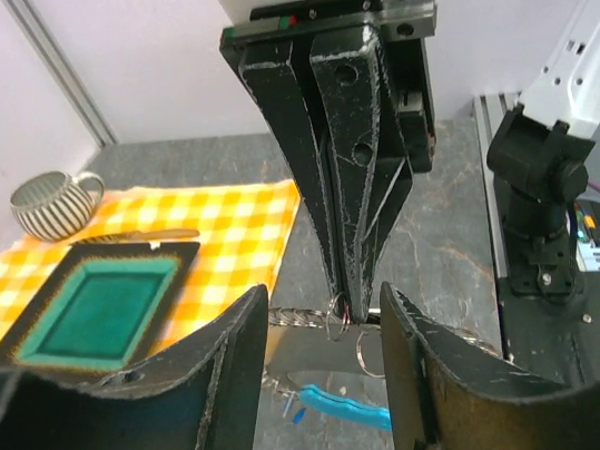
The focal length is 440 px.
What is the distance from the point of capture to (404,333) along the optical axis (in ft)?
0.330

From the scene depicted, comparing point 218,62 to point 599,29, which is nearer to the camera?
point 599,29

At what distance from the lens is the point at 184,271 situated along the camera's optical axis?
1.832 feet

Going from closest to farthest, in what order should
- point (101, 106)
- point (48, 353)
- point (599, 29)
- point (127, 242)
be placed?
point (599, 29) → point (48, 353) → point (127, 242) → point (101, 106)

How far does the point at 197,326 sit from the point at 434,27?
433 mm

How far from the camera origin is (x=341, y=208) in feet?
0.601

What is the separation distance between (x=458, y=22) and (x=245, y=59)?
59.6 centimetres

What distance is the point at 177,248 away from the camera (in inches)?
22.94

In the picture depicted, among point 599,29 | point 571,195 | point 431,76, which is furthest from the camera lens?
point 431,76

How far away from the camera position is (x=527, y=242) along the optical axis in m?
0.470

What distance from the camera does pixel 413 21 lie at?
0.489ft

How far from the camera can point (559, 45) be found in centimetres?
37.8

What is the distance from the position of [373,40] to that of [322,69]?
1.9cm

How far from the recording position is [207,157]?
770mm

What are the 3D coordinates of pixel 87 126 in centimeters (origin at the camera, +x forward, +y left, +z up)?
(89.6, 42.1, 19.5)

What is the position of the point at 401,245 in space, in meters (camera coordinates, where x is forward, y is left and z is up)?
(0.528, -0.125, -0.025)

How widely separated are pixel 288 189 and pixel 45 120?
19.20 inches

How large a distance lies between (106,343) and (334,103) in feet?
1.504

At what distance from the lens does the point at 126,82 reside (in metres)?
0.837

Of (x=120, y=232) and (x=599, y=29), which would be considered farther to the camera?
(x=120, y=232)

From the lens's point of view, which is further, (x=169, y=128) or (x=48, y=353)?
(x=169, y=128)

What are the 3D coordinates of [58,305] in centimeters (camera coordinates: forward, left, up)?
(57.2, 30.8, -10.4)
